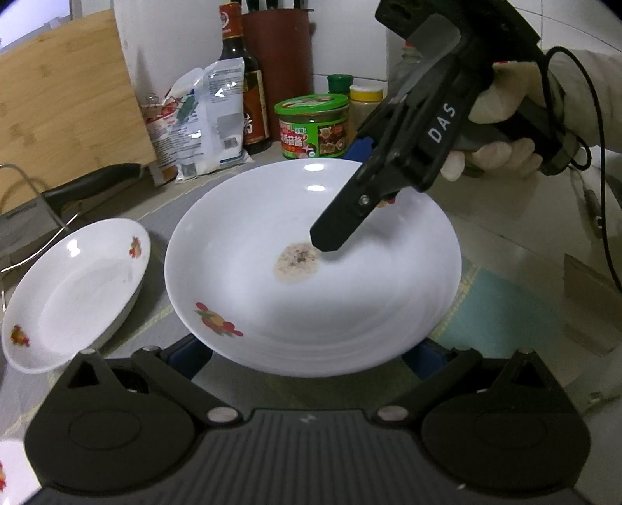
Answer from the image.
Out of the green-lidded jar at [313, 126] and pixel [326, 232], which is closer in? The closer one is pixel [326, 232].
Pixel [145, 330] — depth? That's 18.6 cm.
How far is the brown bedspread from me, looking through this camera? I can't spot any brown bedspread.
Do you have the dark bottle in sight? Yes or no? Yes
